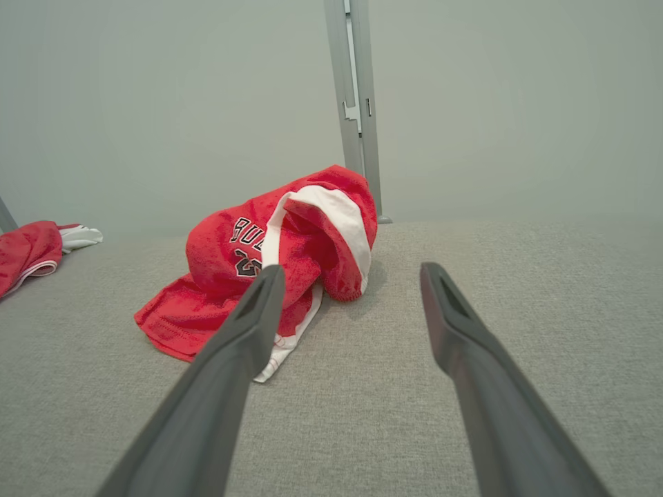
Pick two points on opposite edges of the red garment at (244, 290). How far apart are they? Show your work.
Actual size ≈ 22.7 cm
Opposite edges: (171, 355), (366, 182)
Size in the image = √((366 - 171)² + (355 - 182)²) = 261 px
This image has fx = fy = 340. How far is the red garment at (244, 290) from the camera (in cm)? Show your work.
Depth = focal length · actual size / size in the image = 340 · 22.7 / 261 = 29.6 cm
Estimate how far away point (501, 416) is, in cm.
6.2
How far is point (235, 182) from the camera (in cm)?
79.8
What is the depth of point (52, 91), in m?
0.739
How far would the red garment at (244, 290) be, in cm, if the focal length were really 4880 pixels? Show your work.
Depth = focal length · actual size / size in the image = 4880 · 22.7 / 261 = 424.4 cm
